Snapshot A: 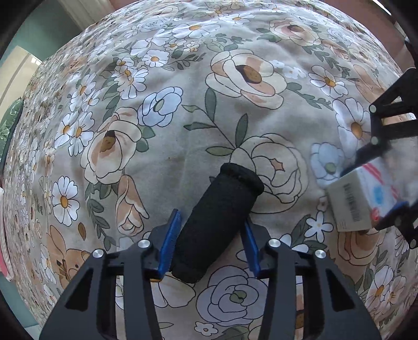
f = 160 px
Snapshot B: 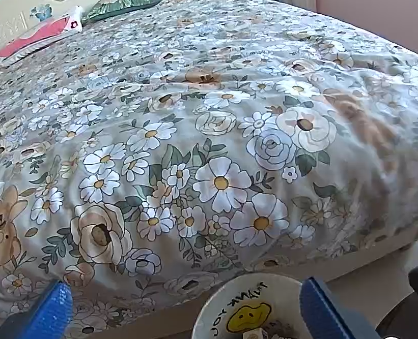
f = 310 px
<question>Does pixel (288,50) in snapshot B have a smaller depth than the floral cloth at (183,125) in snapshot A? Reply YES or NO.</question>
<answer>NO.</answer>
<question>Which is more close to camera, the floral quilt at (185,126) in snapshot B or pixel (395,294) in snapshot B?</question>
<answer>floral quilt at (185,126) in snapshot B</answer>
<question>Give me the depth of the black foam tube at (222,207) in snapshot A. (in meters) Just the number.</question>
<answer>0.092</answer>
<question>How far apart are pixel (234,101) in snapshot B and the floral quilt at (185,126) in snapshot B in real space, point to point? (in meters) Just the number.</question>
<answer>0.101</answer>
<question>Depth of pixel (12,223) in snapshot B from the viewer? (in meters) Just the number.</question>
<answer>0.407</answer>
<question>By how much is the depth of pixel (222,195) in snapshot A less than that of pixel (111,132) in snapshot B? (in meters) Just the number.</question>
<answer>0.455</answer>
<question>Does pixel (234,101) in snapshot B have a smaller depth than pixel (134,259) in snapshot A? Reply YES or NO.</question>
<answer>NO.</answer>
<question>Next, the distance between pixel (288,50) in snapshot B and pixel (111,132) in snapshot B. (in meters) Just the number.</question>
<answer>0.465</answer>
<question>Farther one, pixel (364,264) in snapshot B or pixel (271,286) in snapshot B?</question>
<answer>pixel (364,264) in snapshot B</answer>
